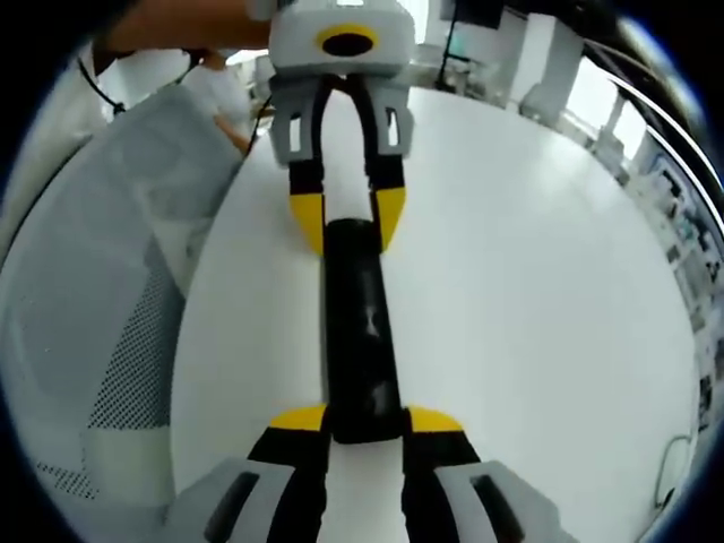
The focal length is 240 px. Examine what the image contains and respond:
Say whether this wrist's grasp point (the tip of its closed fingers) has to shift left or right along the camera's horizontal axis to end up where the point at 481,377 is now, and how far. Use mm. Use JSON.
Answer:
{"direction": "right", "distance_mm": 63}

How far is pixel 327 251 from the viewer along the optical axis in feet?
0.525

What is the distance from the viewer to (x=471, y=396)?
12.5 centimetres

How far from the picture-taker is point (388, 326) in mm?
135

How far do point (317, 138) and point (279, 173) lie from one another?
118mm

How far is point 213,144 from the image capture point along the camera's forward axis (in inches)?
8.18

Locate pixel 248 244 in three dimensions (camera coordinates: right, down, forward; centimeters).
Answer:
(-9.4, -3.7, 17.6)

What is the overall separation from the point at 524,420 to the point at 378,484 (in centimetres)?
10.2

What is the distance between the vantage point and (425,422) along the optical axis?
0.282 feet

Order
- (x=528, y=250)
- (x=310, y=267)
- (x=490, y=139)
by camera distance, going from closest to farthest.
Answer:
(x=310, y=267)
(x=528, y=250)
(x=490, y=139)

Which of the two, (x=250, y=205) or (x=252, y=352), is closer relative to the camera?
(x=252, y=352)

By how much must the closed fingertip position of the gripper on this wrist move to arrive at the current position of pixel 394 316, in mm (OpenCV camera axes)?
(8, -39, 23)

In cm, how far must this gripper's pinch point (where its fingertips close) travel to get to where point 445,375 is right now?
3.8

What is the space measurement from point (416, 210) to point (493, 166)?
178 millimetres

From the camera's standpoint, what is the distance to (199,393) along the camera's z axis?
0.383 ft

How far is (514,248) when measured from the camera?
0.187m

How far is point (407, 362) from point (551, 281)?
0.524ft

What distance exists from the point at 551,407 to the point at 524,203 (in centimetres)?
22.7

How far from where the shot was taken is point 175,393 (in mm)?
114

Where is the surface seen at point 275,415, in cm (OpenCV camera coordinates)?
(-5.0, 7.2, 11.6)

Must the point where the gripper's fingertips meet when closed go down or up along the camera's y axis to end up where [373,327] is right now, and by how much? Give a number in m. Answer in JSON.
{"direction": "up", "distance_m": 0.035}

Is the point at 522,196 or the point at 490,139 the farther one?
the point at 490,139

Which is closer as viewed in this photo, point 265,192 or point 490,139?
point 265,192

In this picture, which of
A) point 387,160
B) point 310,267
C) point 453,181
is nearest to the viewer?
point 387,160

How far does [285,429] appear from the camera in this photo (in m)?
0.077

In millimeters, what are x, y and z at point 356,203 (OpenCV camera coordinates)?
(-6, -77, 203)

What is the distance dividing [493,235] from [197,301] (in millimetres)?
255
